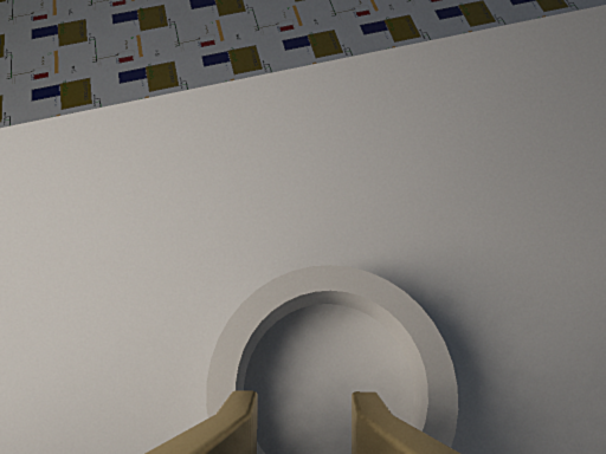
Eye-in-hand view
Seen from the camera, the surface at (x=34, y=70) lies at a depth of 1331 mm.
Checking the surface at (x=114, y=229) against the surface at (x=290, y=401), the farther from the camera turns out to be the surface at (x=114, y=229).
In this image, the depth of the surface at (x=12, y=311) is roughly 206 mm.
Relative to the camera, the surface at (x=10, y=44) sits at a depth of 1376 mm.
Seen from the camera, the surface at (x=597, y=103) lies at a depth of 254 mm.
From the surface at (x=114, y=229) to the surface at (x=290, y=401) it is 125 mm.
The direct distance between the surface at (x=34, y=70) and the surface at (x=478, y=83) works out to 1481 mm.
